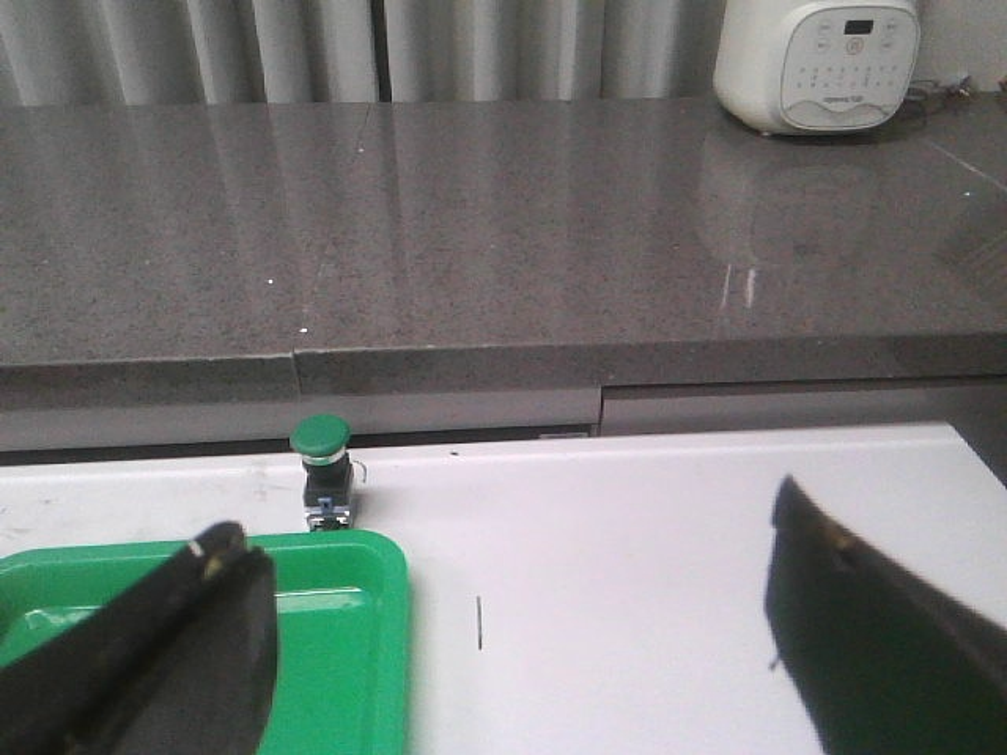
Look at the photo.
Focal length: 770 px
Query: How far should the jaws open to grab the green cap @ (x=320, y=436)? Report lengths in centimeters. Number only.
Result: 3.8
